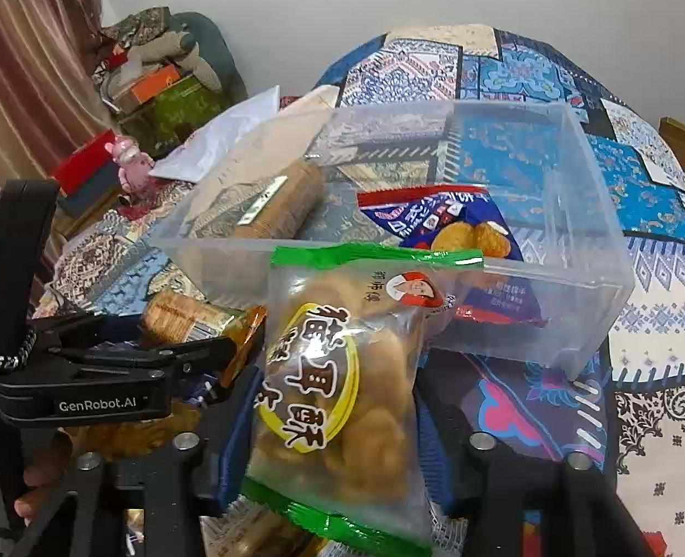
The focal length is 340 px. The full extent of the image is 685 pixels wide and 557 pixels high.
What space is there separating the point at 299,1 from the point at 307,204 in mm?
1395

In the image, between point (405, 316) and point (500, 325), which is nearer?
point (405, 316)

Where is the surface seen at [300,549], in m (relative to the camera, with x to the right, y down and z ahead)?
(-0.016, 0.109, 0.105)

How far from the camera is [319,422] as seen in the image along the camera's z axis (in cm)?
9.0

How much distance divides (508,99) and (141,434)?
0.521 metres

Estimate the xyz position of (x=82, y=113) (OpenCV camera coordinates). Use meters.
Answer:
(-1.302, -0.863, 1.197)

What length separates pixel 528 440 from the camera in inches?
4.73

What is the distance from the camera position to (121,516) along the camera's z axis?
0.053m

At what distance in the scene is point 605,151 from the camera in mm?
260

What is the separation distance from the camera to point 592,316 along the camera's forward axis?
0.340ft

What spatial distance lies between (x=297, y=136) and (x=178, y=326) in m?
0.322

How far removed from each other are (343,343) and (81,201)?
1169mm

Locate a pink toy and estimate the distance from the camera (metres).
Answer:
(130,169), 0.866 metres

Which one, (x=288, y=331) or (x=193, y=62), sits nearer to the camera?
(x=288, y=331)

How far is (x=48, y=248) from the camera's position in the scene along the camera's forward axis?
122.0cm

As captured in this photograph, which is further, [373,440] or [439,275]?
[439,275]

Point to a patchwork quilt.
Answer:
(671, 347)

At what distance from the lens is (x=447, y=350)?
16.5cm

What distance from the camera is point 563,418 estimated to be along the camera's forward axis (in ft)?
0.401
